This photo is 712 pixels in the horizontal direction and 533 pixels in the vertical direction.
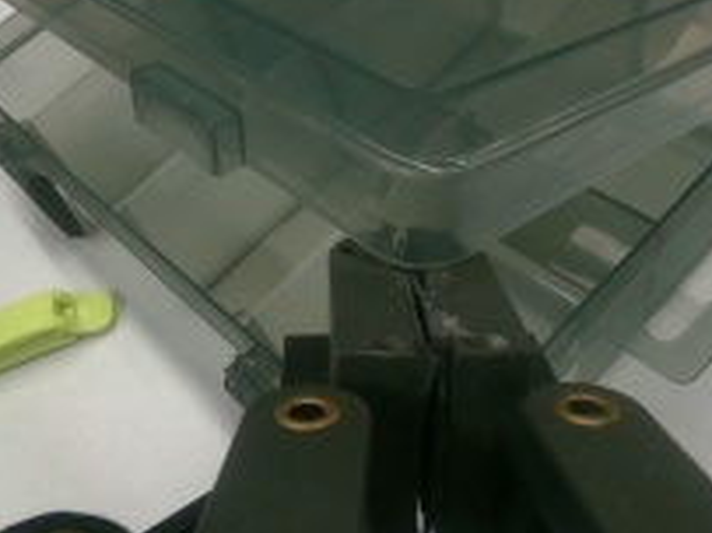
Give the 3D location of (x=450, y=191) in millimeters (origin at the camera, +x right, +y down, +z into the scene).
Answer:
(11, -8, 87)

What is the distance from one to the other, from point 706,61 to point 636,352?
49mm

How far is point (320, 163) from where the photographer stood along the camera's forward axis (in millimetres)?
97

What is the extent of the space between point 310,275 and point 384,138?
0.111m

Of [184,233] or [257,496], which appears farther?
[184,233]

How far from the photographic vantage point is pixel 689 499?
62mm

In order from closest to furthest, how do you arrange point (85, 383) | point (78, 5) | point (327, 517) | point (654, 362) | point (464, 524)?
point (327, 517) → point (464, 524) → point (654, 362) → point (78, 5) → point (85, 383)

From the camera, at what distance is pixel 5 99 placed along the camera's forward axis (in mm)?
233

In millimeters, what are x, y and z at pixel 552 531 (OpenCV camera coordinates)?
(18, 24, 68)

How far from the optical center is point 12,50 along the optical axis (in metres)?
0.231

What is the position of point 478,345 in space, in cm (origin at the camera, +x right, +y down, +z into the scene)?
(1.3, 0.8, 8.1)

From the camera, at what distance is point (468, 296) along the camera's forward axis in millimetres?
91

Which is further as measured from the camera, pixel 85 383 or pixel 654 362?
pixel 85 383

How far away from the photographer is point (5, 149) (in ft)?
0.685

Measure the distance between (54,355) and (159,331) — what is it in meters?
0.032

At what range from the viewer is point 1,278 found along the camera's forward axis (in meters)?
0.230

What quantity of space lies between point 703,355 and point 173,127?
0.094m

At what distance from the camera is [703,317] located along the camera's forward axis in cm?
13.2

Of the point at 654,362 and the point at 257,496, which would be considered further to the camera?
the point at 654,362

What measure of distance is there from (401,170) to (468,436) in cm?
3.1

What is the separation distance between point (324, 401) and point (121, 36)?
0.295 ft

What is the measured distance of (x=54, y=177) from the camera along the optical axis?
0.202 m

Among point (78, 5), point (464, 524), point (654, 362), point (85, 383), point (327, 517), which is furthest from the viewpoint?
point (85, 383)
